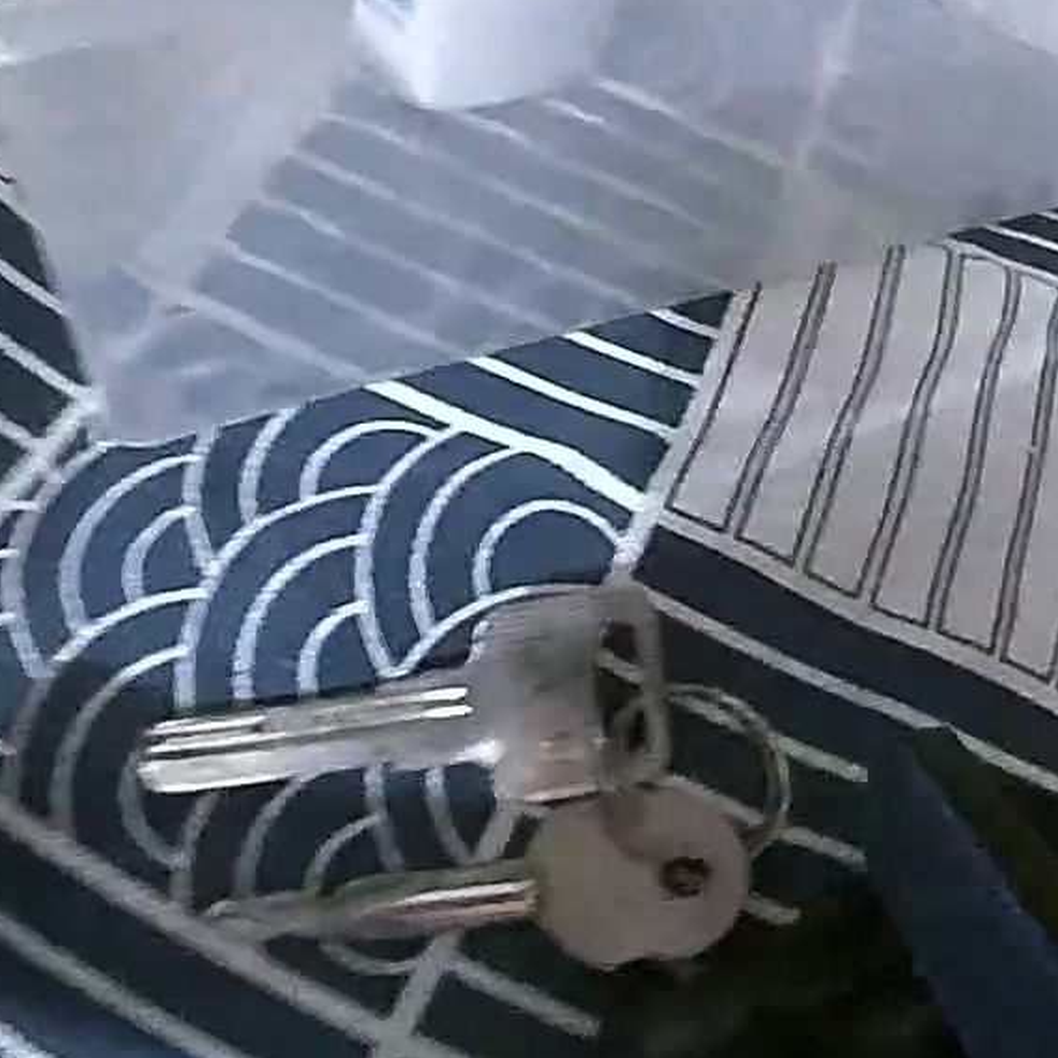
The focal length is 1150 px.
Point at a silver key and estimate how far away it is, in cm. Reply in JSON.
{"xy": [514, 709], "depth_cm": 12.8}
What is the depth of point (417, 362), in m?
0.150
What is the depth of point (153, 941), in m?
0.112
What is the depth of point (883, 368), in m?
0.158
